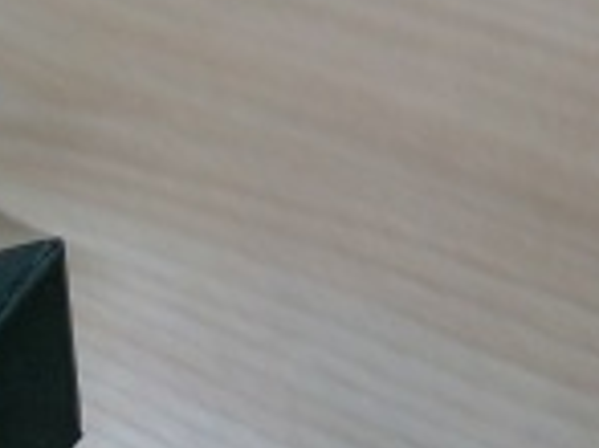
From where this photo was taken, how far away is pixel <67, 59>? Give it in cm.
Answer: About 26.6 cm.
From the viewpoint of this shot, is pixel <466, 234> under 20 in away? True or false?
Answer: True.
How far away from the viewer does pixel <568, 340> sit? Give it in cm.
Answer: About 18.2 cm.
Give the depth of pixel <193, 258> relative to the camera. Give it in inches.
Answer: About 8.2 in.
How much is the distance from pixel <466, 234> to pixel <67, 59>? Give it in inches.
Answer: About 5.3 in.
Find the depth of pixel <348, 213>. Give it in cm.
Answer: About 21.2 cm.
